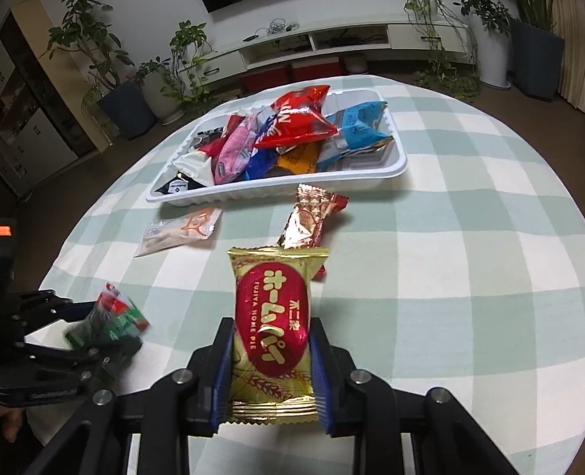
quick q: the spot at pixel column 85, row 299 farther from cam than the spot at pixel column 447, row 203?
yes
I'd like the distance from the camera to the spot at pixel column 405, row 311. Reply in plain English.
The camera is separated from the spot at pixel column 405, row 311 by 0.160 m.
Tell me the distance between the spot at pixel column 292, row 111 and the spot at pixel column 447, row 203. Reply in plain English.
A straight line from the spot at pixel column 292, row 111 to the spot at pixel column 447, row 203 would be 0.156 m long.
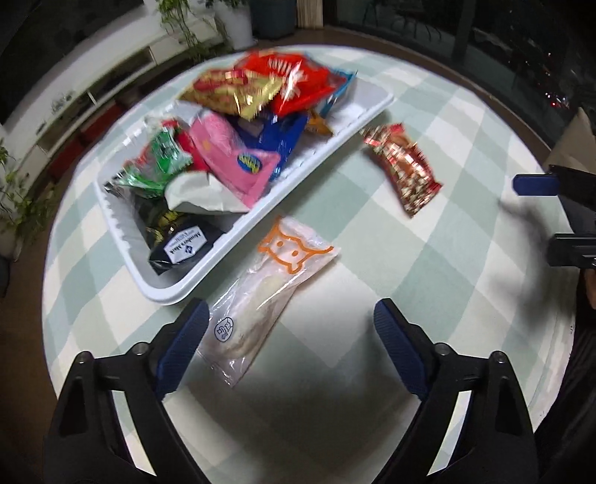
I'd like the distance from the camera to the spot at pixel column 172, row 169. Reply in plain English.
The camera is separated from the spot at pixel column 172, row 169 by 0.137 m.
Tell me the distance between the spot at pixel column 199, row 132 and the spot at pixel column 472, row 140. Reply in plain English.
A straight line from the spot at pixel column 199, row 132 to the spot at pixel column 472, row 140 would be 0.287 m long.
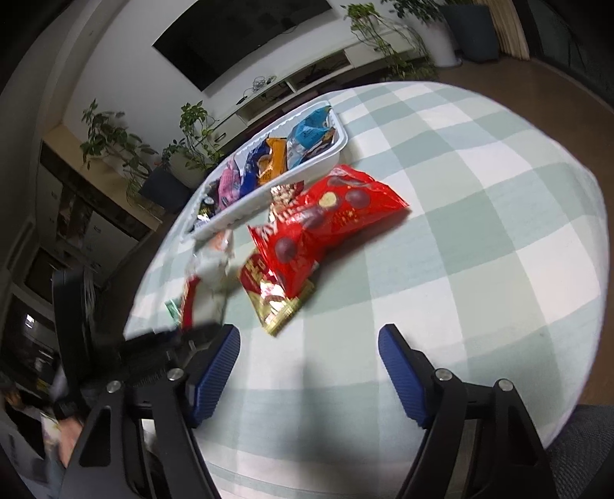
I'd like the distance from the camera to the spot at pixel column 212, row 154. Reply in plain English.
The camera is separated from the spot at pixel column 212, row 154 by 1.781 m.
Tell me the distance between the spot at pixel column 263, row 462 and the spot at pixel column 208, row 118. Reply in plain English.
A straight line from the spot at pixel column 263, row 462 to the spot at pixel column 208, row 118 would be 2.300 m long.
